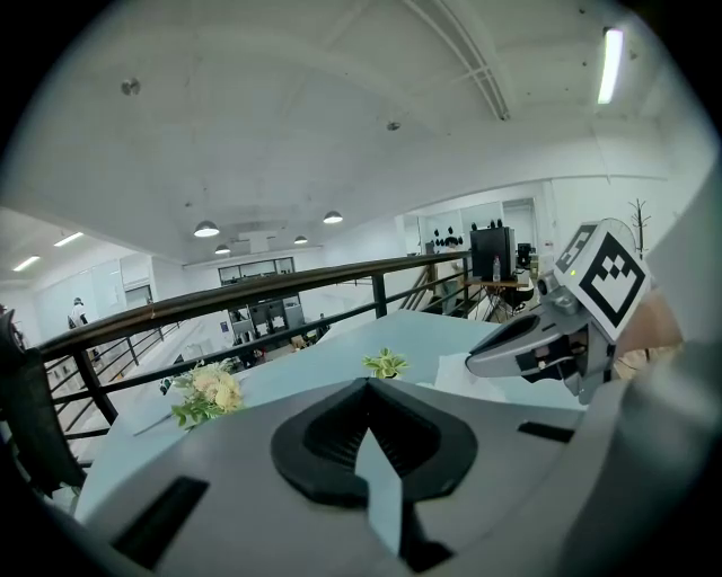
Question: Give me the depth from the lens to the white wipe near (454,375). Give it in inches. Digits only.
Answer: 6.5

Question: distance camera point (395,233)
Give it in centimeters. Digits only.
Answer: 436.2

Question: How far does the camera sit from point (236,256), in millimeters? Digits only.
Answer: 5144

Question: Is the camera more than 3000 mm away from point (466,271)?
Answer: No

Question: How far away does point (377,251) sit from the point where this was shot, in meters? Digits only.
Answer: 4.835

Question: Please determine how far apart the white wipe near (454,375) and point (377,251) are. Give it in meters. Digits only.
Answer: 4.847

